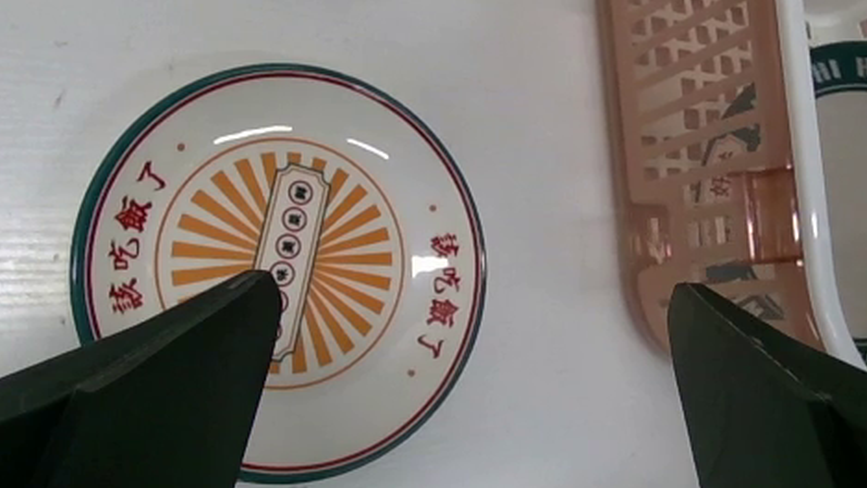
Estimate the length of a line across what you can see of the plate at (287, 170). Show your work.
Physical size ≈ 19.5 cm
Opposite edges: (131, 128), (444, 394)
Apparent size = √((444 − 131)² + (394 − 128)²) = 411 px
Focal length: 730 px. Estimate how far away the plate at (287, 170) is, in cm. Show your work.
Distance = focal length × physical size / apparent size = 730 × 19.5 / 411 = 34.6 cm
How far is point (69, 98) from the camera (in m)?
0.319
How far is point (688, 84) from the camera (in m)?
0.414
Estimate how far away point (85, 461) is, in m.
0.083
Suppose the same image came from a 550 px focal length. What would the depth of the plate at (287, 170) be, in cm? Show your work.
Distance = focal length × physical size / apparent size = 550 × 19.5 / 411 = 26.1 cm
